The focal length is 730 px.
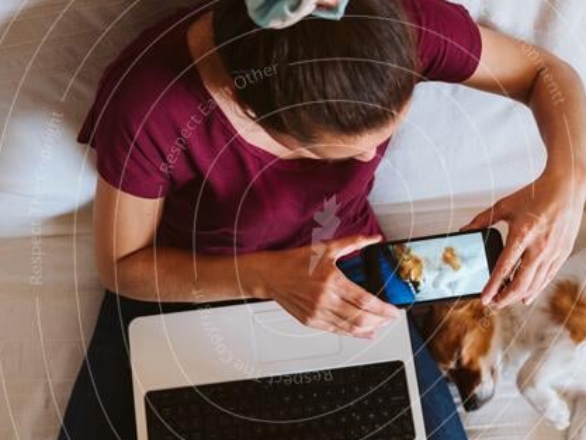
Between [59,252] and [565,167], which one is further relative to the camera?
[59,252]

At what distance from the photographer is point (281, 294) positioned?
660 mm

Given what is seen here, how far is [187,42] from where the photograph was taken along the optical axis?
0.59m

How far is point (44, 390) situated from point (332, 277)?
14.7 inches

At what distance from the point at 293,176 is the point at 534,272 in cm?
23

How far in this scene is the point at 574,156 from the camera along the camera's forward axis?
0.66 m

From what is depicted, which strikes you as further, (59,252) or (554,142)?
(59,252)

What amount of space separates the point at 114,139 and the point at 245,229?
0.15 m

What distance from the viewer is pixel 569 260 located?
2.65 feet

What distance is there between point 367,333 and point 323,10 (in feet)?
1.04

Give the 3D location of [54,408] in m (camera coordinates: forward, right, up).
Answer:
(0.79, -0.26, -0.21)

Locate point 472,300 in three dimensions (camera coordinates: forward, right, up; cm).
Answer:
(73, 18, -8)

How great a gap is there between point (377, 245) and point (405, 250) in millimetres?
29

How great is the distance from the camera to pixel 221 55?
1.74 ft

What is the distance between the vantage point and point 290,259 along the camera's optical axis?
669 mm

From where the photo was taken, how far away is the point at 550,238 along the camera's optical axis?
0.64 m

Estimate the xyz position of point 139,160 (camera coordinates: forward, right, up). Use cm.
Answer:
(61, -13, 5)

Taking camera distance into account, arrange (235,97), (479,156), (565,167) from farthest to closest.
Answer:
(479,156) → (565,167) → (235,97)

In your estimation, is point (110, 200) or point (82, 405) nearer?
point (110, 200)

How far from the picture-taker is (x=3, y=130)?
2.39 ft

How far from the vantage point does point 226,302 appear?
2.43 feet

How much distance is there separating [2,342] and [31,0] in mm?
374

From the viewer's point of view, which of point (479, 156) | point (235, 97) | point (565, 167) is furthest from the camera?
point (479, 156)
